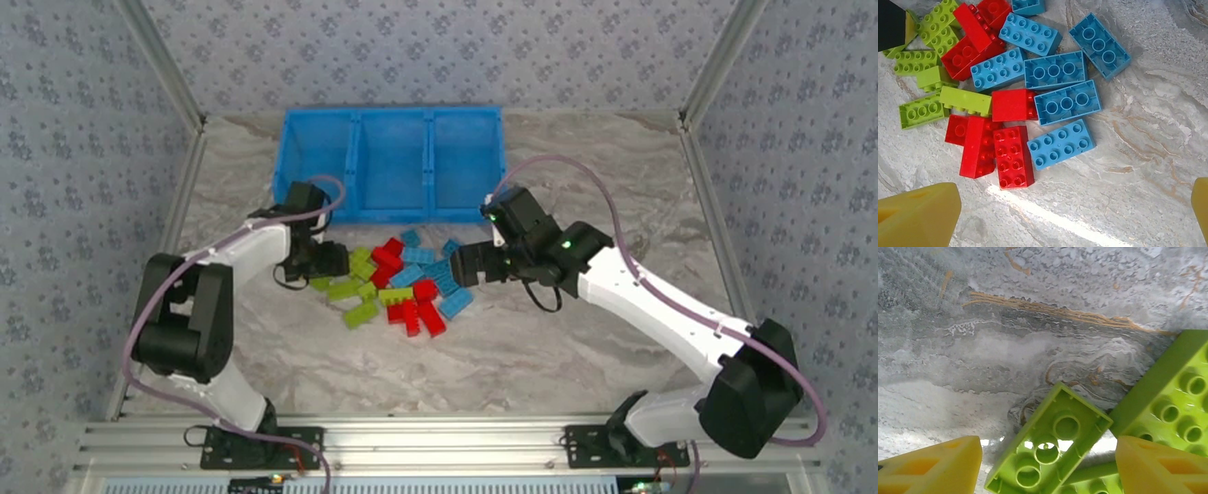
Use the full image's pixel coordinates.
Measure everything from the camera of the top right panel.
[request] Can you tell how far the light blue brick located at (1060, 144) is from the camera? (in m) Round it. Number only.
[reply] 0.24
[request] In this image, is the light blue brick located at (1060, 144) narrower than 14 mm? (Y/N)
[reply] N
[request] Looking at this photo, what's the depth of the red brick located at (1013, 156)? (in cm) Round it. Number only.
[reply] 25
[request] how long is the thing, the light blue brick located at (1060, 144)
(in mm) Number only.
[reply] 65
